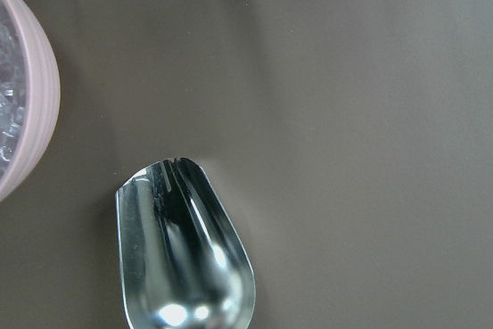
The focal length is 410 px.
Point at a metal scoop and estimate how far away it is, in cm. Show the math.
Pixel: (187, 275)
Opposite edges: (119, 254), (243, 247)
Apparent size = √((243 - 119)² + (254 - 247)²) = 124 px
Real size ≈ 9.4 cm
Distance = focal length · real size / apparent size = 410 · 9.4 / 124 = 31.1 cm
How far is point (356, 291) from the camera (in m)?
0.340
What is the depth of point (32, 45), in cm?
25.8
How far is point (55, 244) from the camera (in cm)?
33.8
